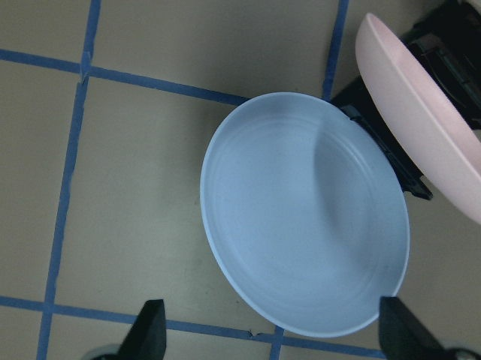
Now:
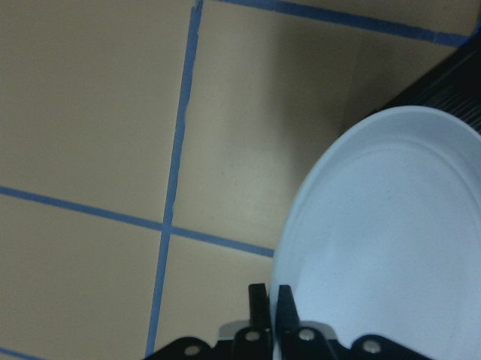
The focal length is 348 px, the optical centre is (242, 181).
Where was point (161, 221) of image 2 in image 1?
[42, 300]
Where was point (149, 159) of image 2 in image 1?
[29, 233]
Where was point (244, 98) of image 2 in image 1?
[130, 169]
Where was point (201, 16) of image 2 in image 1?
[86, 94]
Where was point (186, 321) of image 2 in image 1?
out of view
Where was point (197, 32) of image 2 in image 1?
[82, 108]
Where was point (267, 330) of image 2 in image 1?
on the gripper
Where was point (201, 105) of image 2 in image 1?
[86, 176]
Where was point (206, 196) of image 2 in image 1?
[93, 269]
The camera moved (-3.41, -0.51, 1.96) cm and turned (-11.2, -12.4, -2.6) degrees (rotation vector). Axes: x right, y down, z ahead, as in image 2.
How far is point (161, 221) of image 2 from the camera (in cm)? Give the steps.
In image 1: (42, 300)
Lens distortion: small
Corrected for the turn = (42, 300) rotated by (11.2, 12.4, 2.6) degrees = (135, 214)
Shift in x = 135 - 161 = -26 px
Pixels from centre = 135 - 242 = -107 px
Depth = (focal length · move right - pixels from centre · move ahead) / shift = (348 · (-3.41) - (-107) · 1.96) / (-26) = (-1186.68 - (-209.72)) / (-26) = -976.96 / (-26) = 37.6 cm
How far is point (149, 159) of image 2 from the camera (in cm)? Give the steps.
In image 1: (29, 233)
Lens distortion: small
Corrected for the turn = (29, 233) rotated by (11.2, 12.4, 2.6) degrees = (122, 156)
Shift in x = 122 - 149 = -27 px
Pixels from centre = 122 - 242 = -120 px
Depth = (focal length · move right - pixels from centre · move ahead) / shift = (348 · (-3.41) - (-120) · 1.96) / (-27) = (-1186.68 - (-235.2)) / (-27) = -951.48 / (-27) = 35.2 cm
